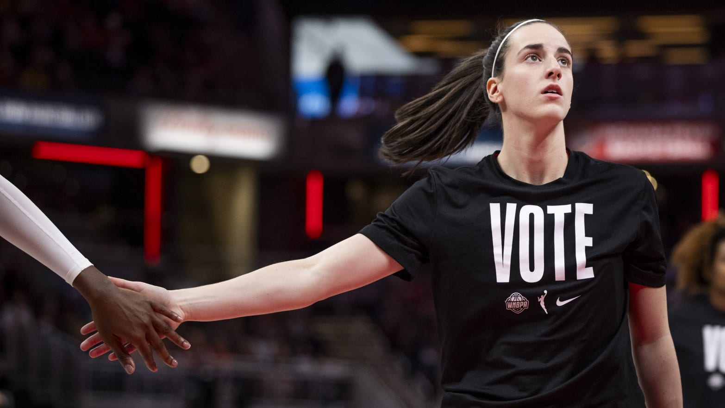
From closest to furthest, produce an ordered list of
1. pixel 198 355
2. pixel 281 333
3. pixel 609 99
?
pixel 198 355 < pixel 281 333 < pixel 609 99

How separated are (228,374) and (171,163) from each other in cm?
868

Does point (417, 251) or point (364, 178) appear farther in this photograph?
point (364, 178)

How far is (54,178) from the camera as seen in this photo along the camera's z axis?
60.3 ft

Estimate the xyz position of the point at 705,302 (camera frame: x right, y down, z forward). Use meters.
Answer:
(1.66, 0.48, 4.19)

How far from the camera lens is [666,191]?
851 inches

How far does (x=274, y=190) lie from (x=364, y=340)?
17.1 feet

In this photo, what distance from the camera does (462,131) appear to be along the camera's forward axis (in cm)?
294

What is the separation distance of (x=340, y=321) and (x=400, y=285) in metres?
1.53

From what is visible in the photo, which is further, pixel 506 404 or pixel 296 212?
pixel 296 212

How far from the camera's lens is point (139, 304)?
2688 mm

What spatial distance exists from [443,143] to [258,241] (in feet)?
59.2

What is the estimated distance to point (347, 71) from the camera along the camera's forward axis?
20109 millimetres

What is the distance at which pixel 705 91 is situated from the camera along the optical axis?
59.0 ft

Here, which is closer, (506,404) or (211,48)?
(506,404)

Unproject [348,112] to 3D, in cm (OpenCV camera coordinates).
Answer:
(-31, -208, 1966)

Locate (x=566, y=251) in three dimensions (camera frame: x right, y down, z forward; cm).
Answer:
(57, 13, 243)

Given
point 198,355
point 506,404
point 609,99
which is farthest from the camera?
point 609,99

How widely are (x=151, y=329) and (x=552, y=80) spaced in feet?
4.69

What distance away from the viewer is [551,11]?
18938mm

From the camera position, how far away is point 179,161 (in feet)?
62.9

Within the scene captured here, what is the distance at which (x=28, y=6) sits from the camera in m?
16.5

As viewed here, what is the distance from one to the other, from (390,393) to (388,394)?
0.21 metres
